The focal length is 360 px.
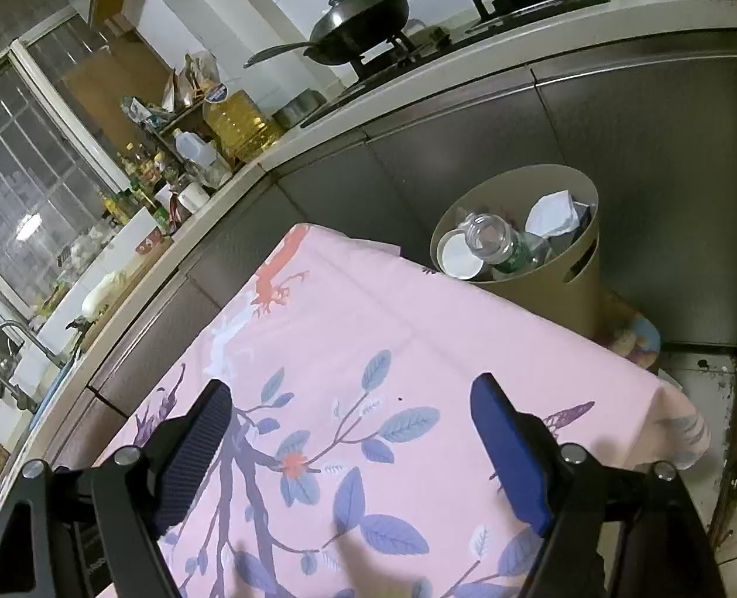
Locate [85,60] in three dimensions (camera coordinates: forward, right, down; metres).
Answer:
(0.957, -1.259, -1.072)

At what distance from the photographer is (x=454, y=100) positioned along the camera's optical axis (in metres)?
0.517

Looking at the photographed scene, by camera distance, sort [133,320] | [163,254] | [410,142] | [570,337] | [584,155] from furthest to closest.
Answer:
[163,254] → [133,320] → [410,142] → [584,155] → [570,337]

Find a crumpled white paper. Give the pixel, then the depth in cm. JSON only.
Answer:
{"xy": [555, 215], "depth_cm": 36.8}

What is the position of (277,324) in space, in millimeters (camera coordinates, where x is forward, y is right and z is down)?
(461, -119, 34)

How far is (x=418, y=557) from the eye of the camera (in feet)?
0.600

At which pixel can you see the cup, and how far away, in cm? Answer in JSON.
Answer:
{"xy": [458, 259], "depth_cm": 36.8}

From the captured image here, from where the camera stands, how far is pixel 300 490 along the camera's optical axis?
26.4 cm

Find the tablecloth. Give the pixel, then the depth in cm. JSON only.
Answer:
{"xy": [347, 335], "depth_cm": 36.2}

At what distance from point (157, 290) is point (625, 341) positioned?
37.39 inches

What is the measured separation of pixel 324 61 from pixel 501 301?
2.624 feet

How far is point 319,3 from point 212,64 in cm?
45.5

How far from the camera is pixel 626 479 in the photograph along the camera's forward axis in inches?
2.54

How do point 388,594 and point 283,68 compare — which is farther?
point 283,68

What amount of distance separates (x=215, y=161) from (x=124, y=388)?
77.8 cm

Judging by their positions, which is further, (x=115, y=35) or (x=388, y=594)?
(x=115, y=35)

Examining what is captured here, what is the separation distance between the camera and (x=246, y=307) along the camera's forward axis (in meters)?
0.560

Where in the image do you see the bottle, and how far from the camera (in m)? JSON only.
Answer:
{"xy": [496, 241], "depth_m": 0.297}

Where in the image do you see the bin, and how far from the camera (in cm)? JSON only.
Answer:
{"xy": [552, 300], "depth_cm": 33.4}

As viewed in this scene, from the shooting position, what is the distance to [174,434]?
8.1cm

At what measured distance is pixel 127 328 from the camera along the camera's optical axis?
0.720 meters

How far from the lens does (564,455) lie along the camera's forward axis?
73 mm
